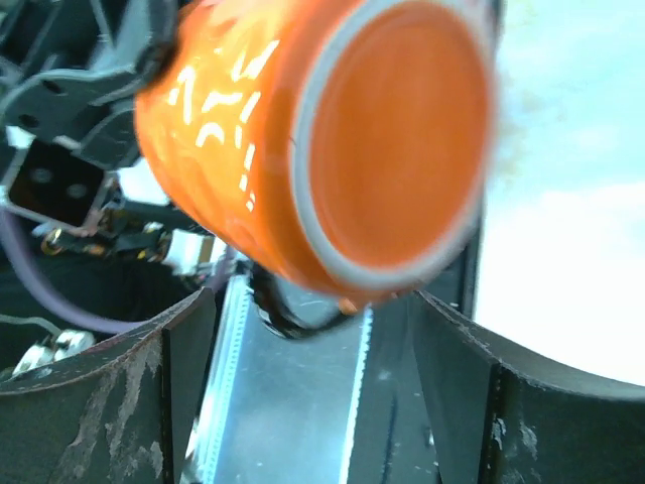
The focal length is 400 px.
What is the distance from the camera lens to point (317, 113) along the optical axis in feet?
0.25

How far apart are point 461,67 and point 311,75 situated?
43 mm

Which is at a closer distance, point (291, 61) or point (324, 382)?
point (291, 61)

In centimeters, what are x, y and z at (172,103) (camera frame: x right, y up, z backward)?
(-3.9, 3.7, -10.3)

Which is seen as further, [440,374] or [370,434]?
[370,434]

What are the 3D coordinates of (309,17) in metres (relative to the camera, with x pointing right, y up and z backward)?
(-0.002, 0.043, -0.073)

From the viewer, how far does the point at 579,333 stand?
292mm

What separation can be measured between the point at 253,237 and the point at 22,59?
0.16 metres

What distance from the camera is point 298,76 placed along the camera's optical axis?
2.89 inches

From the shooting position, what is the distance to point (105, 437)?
0.07 metres

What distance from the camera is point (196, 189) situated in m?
0.10

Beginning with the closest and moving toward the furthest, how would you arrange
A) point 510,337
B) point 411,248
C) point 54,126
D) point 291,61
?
point 291,61
point 411,248
point 54,126
point 510,337

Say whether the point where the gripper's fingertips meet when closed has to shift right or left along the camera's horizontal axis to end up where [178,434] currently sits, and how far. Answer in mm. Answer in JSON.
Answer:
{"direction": "left", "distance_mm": 36}

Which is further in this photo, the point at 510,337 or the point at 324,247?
the point at 510,337

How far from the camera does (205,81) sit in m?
0.09

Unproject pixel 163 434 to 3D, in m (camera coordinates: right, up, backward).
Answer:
(-0.039, -0.047, -0.097)

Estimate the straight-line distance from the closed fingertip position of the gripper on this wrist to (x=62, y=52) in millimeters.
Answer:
140

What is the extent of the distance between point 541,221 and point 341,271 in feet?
1.01

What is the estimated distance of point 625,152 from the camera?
295 millimetres

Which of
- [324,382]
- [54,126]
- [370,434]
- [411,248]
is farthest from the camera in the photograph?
[324,382]

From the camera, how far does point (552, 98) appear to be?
0.35 meters

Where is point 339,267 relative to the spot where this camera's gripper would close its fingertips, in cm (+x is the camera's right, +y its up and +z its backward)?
(0.7, 1.5, 6.0)

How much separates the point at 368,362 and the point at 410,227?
387mm

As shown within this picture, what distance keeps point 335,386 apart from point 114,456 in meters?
0.44

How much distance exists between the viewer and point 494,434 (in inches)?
3.09

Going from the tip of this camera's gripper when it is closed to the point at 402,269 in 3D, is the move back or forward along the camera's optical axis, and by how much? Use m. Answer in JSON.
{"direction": "back", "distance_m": 0.051}

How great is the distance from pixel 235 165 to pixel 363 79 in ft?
0.10
